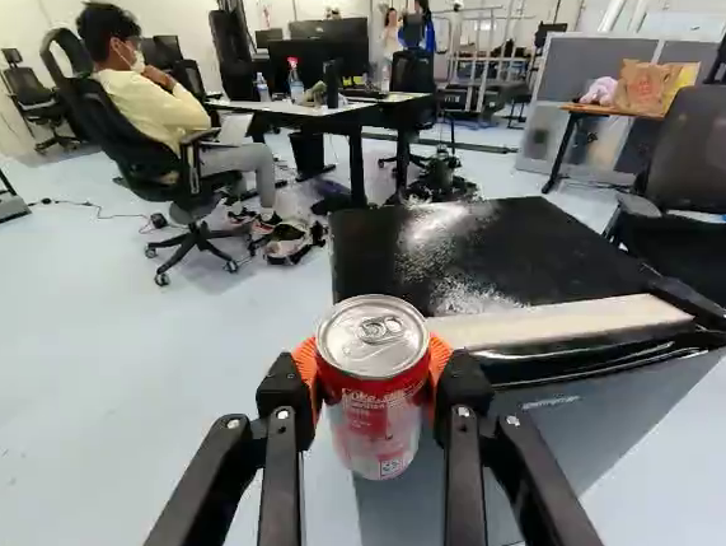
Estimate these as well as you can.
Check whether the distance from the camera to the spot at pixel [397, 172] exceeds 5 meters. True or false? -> false
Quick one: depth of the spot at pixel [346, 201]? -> roughly 2.70 meters
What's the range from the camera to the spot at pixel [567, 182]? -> roughly 3.05 meters
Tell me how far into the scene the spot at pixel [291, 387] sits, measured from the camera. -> roughly 0.14 meters
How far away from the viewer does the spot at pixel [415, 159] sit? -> roughly 3.30 meters
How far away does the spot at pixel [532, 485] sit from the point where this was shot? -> roughly 0.09 meters
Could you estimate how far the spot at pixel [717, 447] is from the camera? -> roughly 0.93 meters
